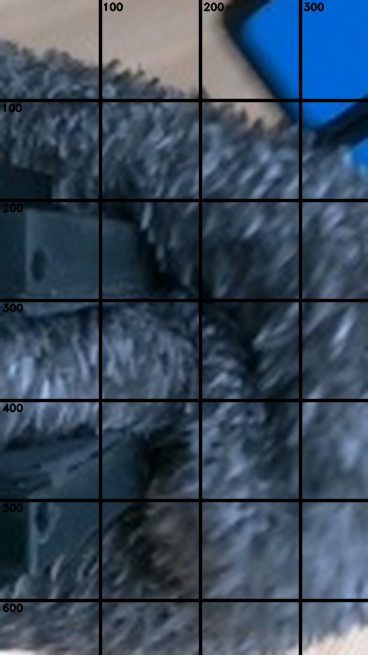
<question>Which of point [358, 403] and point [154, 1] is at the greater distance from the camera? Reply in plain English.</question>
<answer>The farther one is point [154, 1].</answer>
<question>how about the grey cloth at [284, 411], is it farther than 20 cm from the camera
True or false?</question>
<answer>False.</answer>
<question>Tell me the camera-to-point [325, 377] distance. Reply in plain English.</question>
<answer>9.1 cm.</answer>
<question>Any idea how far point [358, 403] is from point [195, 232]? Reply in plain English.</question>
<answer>Roughly 2.7 cm in a straight line.</answer>
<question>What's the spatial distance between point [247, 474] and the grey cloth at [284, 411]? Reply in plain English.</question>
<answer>It's about 0.8 cm.</answer>
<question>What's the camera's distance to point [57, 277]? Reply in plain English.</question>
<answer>Point [57, 277] sits about 7.8 cm away.</answer>
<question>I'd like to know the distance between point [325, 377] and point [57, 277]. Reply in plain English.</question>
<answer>Estimated: 3.3 cm.</answer>
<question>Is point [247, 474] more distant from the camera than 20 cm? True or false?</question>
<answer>False.</answer>
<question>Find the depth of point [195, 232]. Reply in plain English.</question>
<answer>Its depth is about 9.4 cm.</answer>
